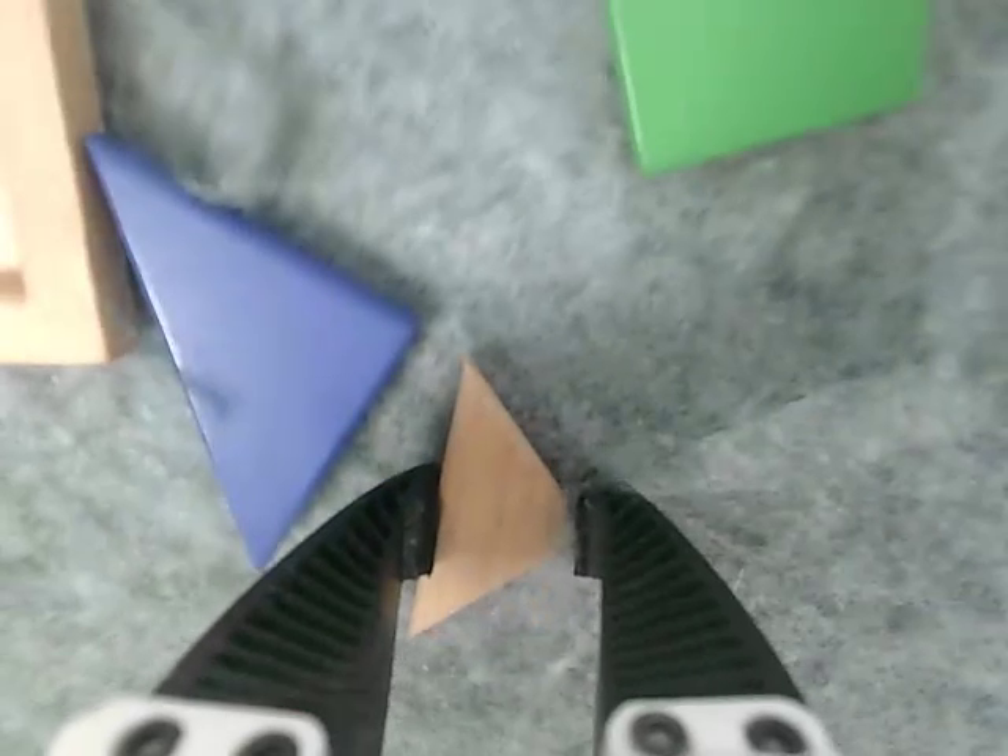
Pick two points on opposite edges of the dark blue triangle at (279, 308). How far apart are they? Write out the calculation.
Actual size ≈ 2.8 cm
Endpoints: (170, 353), (354, 279)
Size in pixels = √((354 − 170)² + (353 − 279)²) = 198 px
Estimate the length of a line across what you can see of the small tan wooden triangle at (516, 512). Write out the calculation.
Actual size ≈ 2.1 cm
Endpoints: (439, 497), (565, 523)
Size in pixels = √((565 − 439)² + (523 − 497)²) = 129 px
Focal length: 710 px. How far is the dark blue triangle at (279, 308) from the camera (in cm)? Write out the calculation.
Distance from the camera = focal length × actual size / size in pixels = 710 × 2.8 / 198 = 10.0 cm
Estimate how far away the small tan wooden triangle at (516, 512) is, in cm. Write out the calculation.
Distance from the camera = focal length × actual size / size in pixels = 710 × 2.1 / 129 = 11.6 cm
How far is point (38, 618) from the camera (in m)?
0.13
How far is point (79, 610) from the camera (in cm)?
12.8
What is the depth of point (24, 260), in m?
0.10
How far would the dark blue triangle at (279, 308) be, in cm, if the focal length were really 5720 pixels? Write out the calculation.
Distance from the camera = focal length × actual size / size in pixels = 5720 × 2.8 / 198 = 80.9 cm
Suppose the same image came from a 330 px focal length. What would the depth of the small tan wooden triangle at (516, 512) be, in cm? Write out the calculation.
Distance from the camera = focal length × actual size / size in pixels = 330 × 2.1 / 129 = 5.4 cm
